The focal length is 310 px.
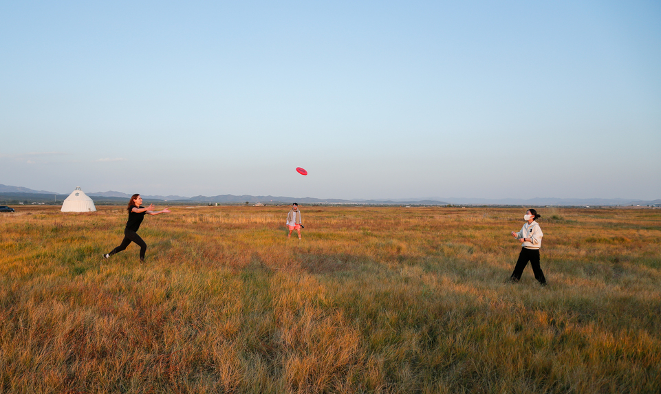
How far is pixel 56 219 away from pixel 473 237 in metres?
36.5

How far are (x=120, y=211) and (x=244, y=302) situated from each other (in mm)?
64458

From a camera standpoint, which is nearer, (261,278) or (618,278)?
(261,278)

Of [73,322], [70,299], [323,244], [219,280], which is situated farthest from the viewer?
[323,244]

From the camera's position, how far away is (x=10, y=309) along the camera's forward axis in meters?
4.41

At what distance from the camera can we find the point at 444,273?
30.3 ft

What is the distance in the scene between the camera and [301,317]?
15.9 feet

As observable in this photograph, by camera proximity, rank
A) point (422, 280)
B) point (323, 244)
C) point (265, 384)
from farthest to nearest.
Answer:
point (323, 244), point (422, 280), point (265, 384)

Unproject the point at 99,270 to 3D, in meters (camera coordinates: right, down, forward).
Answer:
(-5.61, 1.79, 7.62)

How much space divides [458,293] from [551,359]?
2838 millimetres

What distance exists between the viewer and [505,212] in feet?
224

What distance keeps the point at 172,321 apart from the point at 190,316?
32cm

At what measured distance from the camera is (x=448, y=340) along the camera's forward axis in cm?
425

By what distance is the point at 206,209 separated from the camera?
74.4 meters

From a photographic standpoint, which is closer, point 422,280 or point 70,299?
point 70,299

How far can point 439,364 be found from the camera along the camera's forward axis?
380cm

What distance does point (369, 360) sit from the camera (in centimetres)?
365

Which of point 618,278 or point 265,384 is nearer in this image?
point 265,384

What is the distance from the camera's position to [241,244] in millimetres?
14016

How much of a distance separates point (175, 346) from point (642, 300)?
8626 millimetres

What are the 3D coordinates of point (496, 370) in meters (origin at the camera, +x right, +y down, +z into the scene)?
(1.91, 1.99, 3.60)

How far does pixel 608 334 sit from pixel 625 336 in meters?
0.21

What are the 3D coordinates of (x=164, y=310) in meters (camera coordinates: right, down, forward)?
(-2.61, 1.78, 4.94)
